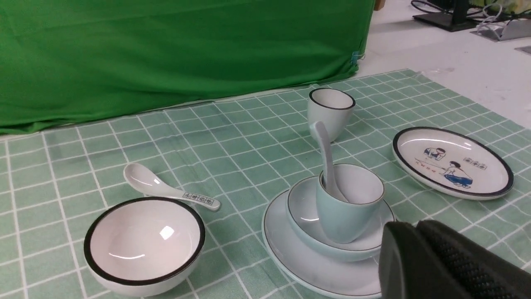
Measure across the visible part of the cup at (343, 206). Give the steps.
True size ≈ 9.3 cm
Endpoints: (331, 240), (358, 166)
Size in pixels = √((358 − 331)² + (240 − 166)²) = 79 px
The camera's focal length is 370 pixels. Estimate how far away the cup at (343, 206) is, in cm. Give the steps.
Distance from the camera = focal length × true size / size in pixels = 370 × 9.3 / 79 = 43.6 cm
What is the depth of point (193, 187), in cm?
52.0
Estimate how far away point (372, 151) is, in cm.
65.3
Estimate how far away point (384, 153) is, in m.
0.653
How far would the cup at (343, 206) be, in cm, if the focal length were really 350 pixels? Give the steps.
Distance from the camera = focal length × true size / size in pixels = 350 × 9.3 / 79 = 41.2 cm
